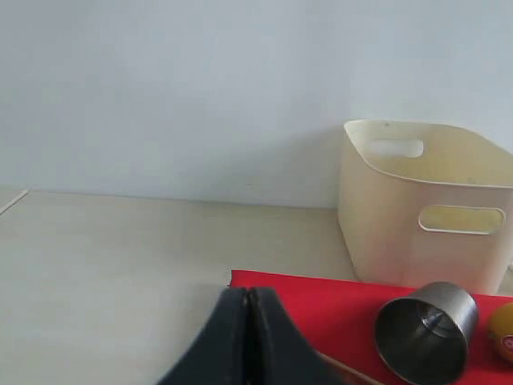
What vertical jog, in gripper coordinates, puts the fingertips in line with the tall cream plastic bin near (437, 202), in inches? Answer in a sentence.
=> You'd move 3.2 inches down.
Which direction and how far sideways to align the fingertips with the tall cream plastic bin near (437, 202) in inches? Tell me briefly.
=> Close to 7.1 inches to the right.
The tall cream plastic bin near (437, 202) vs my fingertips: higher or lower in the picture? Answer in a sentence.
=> In the picture, the tall cream plastic bin near (437, 202) appears higher than the fingertips.
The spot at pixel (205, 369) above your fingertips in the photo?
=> No.
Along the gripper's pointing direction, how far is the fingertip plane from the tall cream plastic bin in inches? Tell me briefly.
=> About 11.8 inches, forward only.
